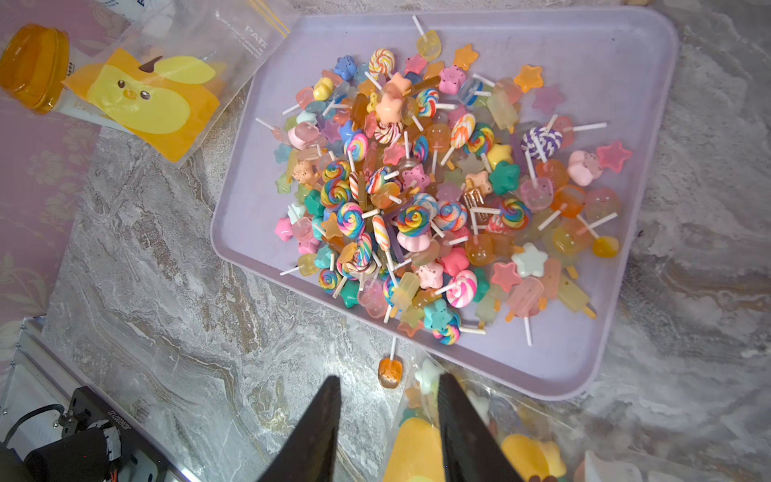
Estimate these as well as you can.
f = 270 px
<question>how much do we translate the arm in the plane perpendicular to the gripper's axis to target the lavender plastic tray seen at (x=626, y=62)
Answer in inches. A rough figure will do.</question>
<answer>7 inches right, 4 inches up.</answer>
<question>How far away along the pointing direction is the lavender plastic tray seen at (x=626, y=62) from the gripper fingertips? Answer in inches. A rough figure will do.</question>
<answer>~7 inches.</answer>
